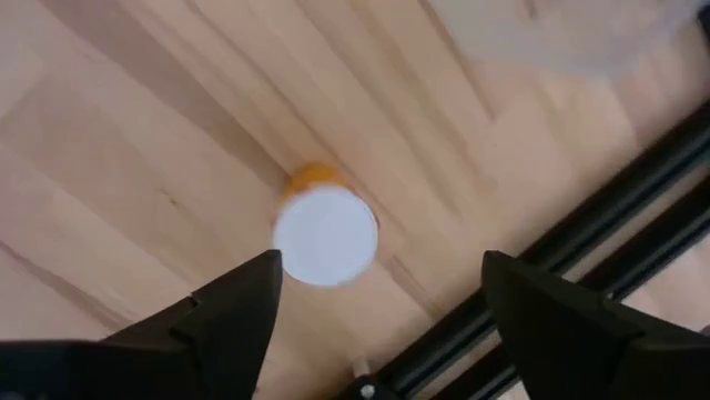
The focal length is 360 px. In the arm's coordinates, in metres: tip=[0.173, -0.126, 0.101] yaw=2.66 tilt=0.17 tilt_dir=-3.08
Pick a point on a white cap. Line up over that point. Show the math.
White cap: pixel (326, 223)
Spot straight below the gripper: (360, 211)
Error right in the image ~ -0.015 m
Error up in the image ~ -0.004 m
Image right, in the arm's axes = (cos(yaw), sin(yaw)) = (cos(2.66), sin(2.66)) = (-0.886, 0.463)
Image up, in the arm's axes = (-sin(yaw), cos(yaw)) = (-0.463, -0.886)
Move = error right * image right + error up * image up = -0.015 * (-0.886, 0.463) + (-0.004) * (-0.463, -0.886) = (0.015, -0.003) m
Target = tip + move = (0.173, -0.126) + (0.015, -0.003) = (0.188, -0.129) m
Length of the move = sqrt(0.015**2 + (-0.003)**2) = 0.015 m
Lined up already (within 0.02 m)? 0.015 < 0.02, so yes
